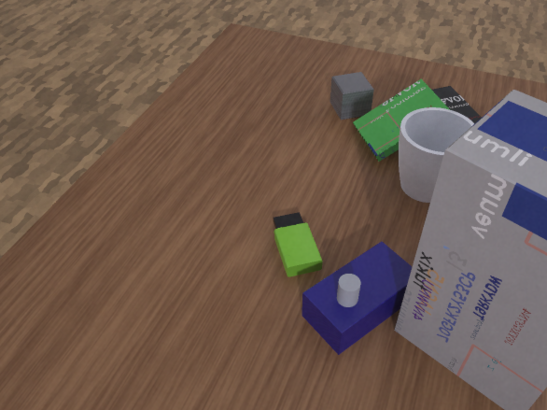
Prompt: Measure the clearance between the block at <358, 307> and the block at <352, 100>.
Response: 6.7 in.

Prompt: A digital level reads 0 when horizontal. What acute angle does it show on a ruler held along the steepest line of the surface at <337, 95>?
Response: 89 degrees.

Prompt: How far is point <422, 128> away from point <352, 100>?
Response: 3.3 in.

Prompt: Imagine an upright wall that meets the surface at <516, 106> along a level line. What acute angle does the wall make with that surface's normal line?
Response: 0 degrees.

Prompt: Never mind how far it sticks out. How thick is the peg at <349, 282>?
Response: 0.5 in.

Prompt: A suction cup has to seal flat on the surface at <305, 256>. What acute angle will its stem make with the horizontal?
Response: 90 degrees.

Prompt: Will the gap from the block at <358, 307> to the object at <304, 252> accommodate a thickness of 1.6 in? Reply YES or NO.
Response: NO.

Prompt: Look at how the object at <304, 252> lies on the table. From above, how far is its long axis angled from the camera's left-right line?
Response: 76 degrees.

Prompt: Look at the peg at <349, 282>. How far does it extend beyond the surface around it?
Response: 0.6 in.

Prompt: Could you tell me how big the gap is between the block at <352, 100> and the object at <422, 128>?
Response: 3.0 in.

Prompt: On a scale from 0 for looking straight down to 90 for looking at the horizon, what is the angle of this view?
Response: 45 degrees.

